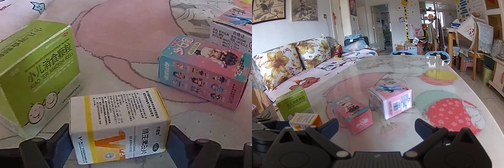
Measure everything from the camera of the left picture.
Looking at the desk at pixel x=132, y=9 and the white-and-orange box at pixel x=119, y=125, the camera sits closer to the white-and-orange box.
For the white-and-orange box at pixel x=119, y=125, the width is 5.4 cm.
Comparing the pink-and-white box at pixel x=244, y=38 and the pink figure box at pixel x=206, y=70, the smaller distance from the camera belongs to the pink figure box.
